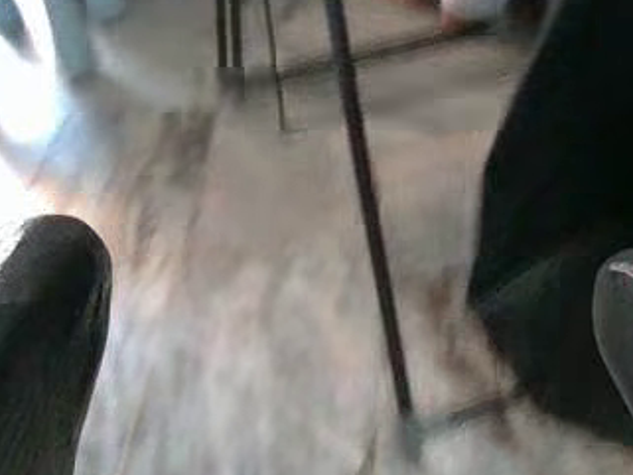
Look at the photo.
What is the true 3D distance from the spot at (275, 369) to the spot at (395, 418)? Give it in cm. 16.8 centimeters
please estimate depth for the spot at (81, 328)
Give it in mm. 86 millimeters
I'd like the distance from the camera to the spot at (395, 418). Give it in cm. 96.5 centimeters
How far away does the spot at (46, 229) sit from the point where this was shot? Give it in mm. 89 millimeters
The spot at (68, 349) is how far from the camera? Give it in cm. 8.2 centimeters
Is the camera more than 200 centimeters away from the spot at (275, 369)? nope
